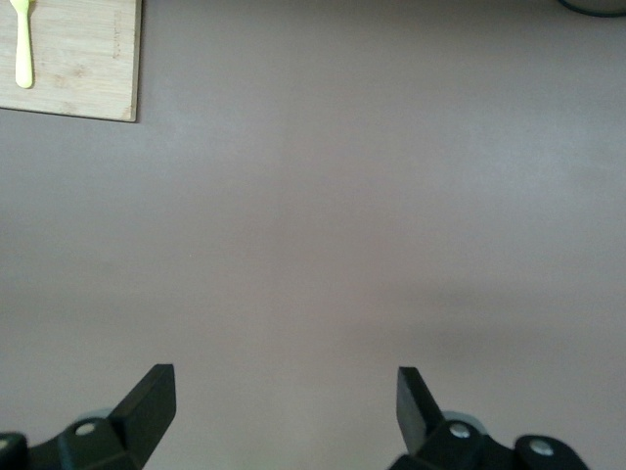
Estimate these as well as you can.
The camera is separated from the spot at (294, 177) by 59.9 cm.
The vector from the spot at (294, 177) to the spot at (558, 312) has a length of 49.3 cm.
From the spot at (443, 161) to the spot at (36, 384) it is 77.6 cm.
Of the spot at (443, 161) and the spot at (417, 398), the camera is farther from the spot at (443, 161).
